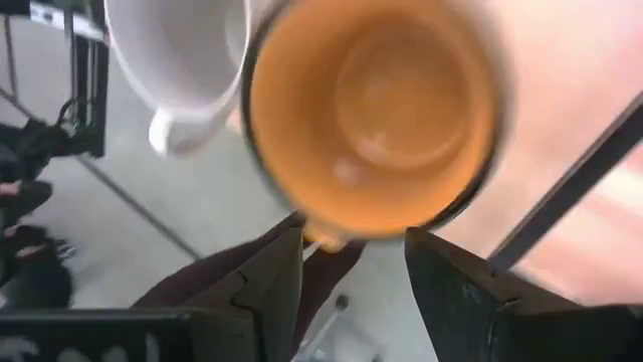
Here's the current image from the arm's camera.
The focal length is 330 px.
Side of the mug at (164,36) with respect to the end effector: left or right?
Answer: left
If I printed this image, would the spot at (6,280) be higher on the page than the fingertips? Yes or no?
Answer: no
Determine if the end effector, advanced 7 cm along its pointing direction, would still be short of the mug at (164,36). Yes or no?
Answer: yes
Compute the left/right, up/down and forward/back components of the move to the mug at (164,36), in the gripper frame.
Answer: 11.5 cm left, 7.1 cm up and 13.7 cm forward
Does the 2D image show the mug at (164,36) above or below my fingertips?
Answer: above
